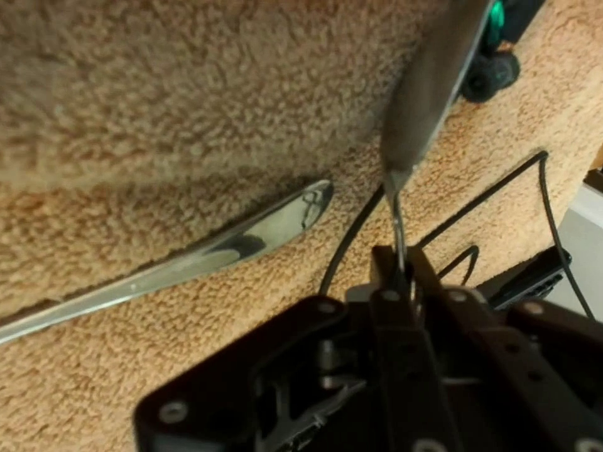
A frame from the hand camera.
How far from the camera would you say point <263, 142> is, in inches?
4.9 inches.
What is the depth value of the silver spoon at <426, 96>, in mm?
143 millimeters.
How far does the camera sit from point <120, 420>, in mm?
162 millimeters.
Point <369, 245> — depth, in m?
0.200 meters.
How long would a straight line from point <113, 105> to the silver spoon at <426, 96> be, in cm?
9.3 centimeters.
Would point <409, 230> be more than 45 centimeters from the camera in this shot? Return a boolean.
False
